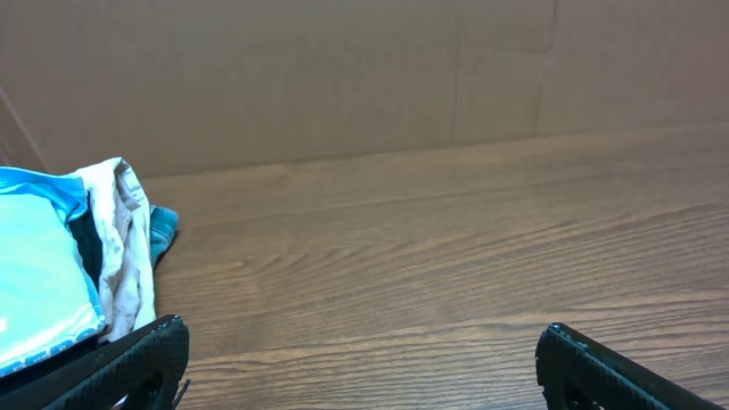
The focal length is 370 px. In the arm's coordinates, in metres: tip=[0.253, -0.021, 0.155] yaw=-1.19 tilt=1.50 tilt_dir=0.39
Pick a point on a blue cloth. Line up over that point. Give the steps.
Blue cloth: at (51, 317)
Where the gripper would land: below the picture
Error right in the picture ≈ -0.191 m
Error up in the picture ≈ 0.088 m
Picture right, in the arm's axes = (cos(yaw), sin(yaw)) = (cos(-1.19), sin(-1.19)) = (0.372, -0.928)
Picture up, in the arm's axes = (-sin(yaw), cos(yaw)) = (0.928, 0.372)
Move = error right · picture right + error up · picture up = -0.191 · (0.372, -0.928) + 0.088 · (0.928, 0.372) = (0.011, 0.210) m
New position = tip + move = (0.253, -0.021) + (0.011, 0.210) = (0.264, 0.189) m
Length of the move = √(0.011² + 0.210²) = 0.210 m
Lined up before moving (within 0.02 m)? 0.210 ≥ 0.02, so no
